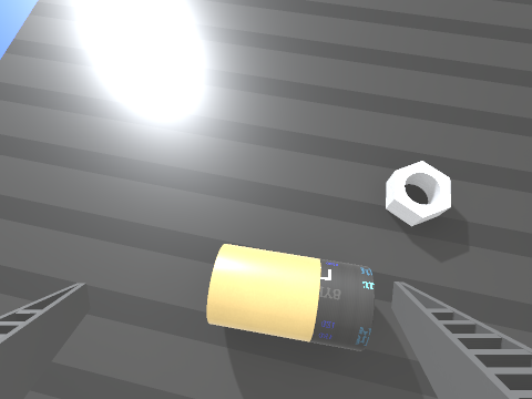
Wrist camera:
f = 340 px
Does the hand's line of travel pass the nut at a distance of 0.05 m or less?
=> no
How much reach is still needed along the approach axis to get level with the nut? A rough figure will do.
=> 0.06 m
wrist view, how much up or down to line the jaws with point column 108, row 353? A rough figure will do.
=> 0.04 m down
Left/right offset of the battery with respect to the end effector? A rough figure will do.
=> 0.02 m right
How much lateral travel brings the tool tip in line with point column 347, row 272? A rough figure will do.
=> 0.04 m right
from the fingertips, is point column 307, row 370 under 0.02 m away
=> no
